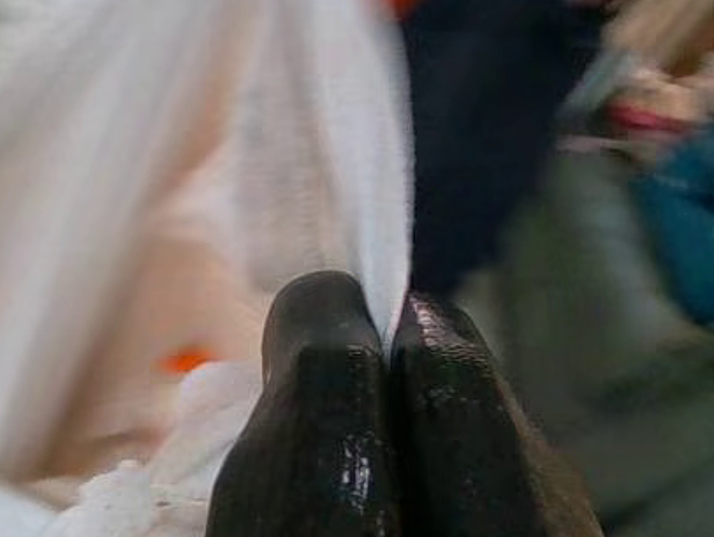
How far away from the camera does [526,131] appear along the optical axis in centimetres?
85.3

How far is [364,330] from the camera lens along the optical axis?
0.245ft

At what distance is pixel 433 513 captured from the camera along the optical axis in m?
0.059

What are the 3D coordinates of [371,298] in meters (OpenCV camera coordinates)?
(0.002, 0.003, 0.082)

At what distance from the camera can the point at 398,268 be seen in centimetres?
8.4

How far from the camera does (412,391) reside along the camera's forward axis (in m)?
0.068

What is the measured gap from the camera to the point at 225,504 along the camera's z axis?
0.060 meters

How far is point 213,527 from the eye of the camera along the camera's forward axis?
0.199ft

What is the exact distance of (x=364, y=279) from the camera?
0.084 meters

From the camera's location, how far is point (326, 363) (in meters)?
0.066
